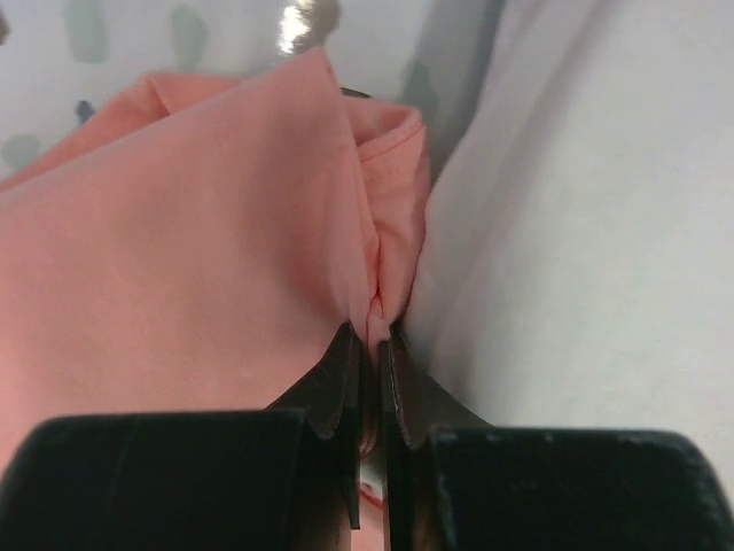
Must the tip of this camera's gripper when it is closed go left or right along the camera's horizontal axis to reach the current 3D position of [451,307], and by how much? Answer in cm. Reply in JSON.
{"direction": "right", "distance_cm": 2.3}

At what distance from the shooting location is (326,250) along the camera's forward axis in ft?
0.448

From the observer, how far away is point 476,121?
4.99 inches

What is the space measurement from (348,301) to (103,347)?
8.1cm

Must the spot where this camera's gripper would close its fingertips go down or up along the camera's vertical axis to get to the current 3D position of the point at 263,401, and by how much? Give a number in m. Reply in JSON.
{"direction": "down", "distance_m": 0.022}

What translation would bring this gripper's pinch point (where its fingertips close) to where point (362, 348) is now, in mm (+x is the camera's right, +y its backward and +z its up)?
(-2, 25, 0)

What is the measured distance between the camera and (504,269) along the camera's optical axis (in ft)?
0.397

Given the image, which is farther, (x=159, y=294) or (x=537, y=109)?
(x=159, y=294)

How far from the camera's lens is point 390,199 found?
5.15 inches

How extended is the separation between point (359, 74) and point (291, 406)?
0.099 meters

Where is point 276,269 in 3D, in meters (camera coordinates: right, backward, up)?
(-0.031, -0.141, 0.004)

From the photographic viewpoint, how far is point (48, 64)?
0.402 ft

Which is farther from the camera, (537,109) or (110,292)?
(110,292)

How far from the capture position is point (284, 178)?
5.18 inches

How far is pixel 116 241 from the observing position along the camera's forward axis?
0.440 ft

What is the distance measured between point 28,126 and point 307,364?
108 mm

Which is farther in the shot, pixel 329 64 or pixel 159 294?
pixel 159 294

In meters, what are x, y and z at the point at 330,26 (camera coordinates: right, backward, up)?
(-0.013, -0.128, 0.073)

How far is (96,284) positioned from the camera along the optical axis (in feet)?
0.455

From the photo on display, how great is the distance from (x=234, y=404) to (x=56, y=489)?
126 mm

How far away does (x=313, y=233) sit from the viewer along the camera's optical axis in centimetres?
13.6

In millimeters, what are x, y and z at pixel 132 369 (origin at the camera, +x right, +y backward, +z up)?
(-80, -146, -28)

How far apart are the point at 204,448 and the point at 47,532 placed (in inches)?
0.41

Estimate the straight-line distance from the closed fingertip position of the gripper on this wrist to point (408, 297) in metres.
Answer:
0.019

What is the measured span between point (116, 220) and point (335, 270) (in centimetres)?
6.6
